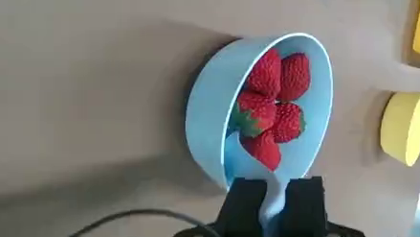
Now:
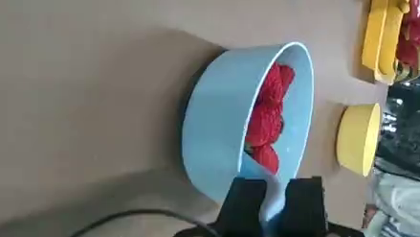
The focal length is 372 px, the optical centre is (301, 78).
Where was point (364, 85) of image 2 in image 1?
[417, 72]
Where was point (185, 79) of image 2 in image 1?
[193, 67]
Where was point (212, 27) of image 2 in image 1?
[223, 17]
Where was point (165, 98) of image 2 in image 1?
[173, 85]
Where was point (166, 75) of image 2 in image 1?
[172, 64]
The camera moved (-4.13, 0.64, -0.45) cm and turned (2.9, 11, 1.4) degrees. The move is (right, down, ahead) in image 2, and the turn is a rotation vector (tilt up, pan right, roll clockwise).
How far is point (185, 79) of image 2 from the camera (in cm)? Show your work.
In image 1: (193, 67)
Lens distortion: small
Corrected for the turn = (193, 67) rotated by (-2.9, -11, -1.4) degrees = (110, 90)
Parallax in x = 110 - 185 = -75 px
Pixels from centre = 110 - 301 = -191 px
Depth = (focal length * move right - pixels from centre * move ahead) / parallax = (372 * (-4.13) - (-191) * (-0.45)) / (-75) = (-1536.36 - 85.95) / (-75) = -1622.31 / (-75) = 21.6 cm
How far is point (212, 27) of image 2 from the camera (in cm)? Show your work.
In image 1: (223, 17)
Lens distortion: small
Corrected for the turn = (223, 17) rotated by (-2.9, -11, -1.4) degrees = (144, 36)
Parallax in x = 144 - 212 = -68 px
Pixels from centre = 144 - 301 = -157 px
Depth = (focal length * move right - pixels from centre * move ahead) / parallax = (372 * (-4.13) - (-157) * (-0.45)) / (-68) = (-1536.36 - 70.65) / (-68) = -1607.01 / (-68) = 23.6 cm
